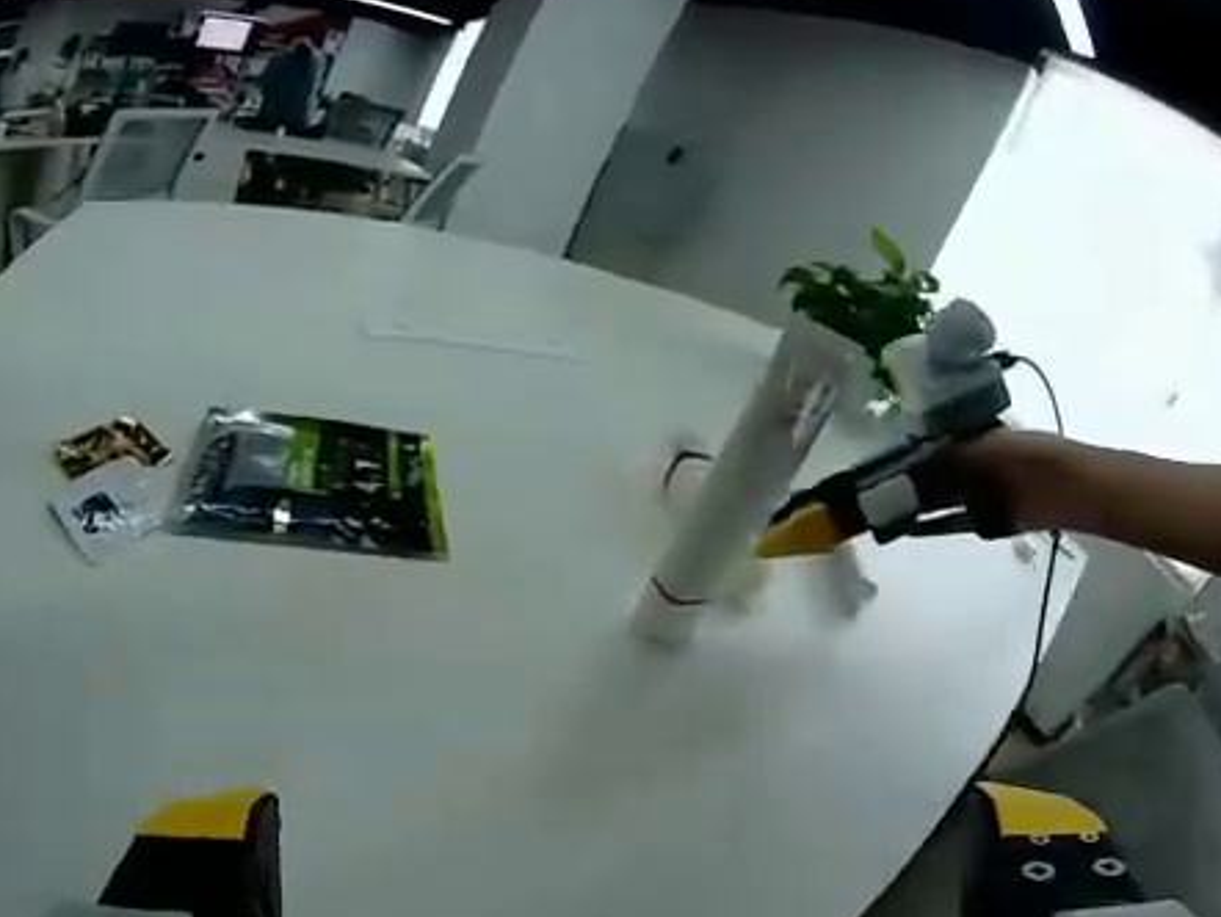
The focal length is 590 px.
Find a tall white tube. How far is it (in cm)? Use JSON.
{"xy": [788, 410], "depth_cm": 24.7}
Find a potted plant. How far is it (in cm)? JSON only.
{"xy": [879, 310], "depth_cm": 95.7}
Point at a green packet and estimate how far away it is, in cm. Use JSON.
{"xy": [332, 484], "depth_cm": 31.0}
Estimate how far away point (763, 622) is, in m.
0.39
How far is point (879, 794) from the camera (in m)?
0.29
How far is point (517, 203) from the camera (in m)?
2.73
